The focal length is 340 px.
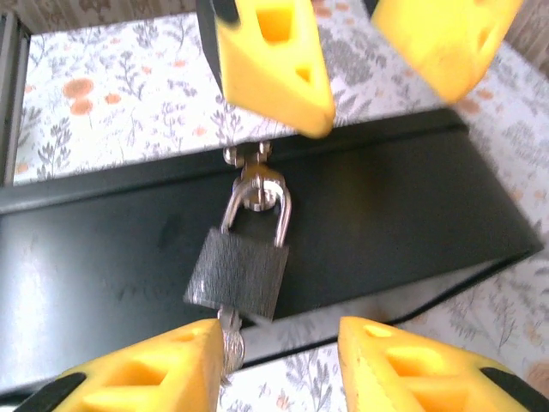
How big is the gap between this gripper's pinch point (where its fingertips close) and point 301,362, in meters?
0.204

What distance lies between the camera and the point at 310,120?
98mm

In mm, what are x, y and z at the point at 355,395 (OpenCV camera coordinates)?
(18, 44, 78)

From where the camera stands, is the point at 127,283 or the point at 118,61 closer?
the point at 127,283

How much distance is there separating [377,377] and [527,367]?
30.3 cm

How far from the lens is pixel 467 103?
445mm

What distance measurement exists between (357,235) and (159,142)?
320 mm

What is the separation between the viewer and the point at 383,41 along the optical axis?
515 mm

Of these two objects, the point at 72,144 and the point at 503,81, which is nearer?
the point at 72,144

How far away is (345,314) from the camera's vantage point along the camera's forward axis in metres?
0.151

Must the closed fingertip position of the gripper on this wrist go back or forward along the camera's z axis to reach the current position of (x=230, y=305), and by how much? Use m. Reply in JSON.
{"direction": "forward", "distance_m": 0.020}

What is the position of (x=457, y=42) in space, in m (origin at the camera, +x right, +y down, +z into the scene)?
(0.056, -0.050, 0.102)

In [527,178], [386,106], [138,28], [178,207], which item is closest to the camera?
[178,207]

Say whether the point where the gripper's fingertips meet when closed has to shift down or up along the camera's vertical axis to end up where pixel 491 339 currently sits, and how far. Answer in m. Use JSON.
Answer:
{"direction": "down", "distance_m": 0.080}

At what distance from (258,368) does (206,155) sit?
0.637 ft

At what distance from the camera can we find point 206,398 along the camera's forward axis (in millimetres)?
75

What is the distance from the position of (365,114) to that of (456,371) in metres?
0.403

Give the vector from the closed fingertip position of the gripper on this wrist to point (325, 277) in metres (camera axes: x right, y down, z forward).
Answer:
(0.018, -0.008, 0.037)

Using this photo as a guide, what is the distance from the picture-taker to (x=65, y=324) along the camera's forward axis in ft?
0.395

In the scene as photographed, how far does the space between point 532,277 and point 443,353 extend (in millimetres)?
327

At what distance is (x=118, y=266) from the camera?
0.429 feet

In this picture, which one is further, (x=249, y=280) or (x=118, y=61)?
(x=118, y=61)

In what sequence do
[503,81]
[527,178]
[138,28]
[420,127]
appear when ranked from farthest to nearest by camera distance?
[138,28] > [503,81] > [527,178] > [420,127]

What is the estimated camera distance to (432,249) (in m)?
0.138

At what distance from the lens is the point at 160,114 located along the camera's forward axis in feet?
1.380

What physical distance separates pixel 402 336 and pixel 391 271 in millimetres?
58

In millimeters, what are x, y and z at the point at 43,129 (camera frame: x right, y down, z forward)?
(-285, -93, 404)
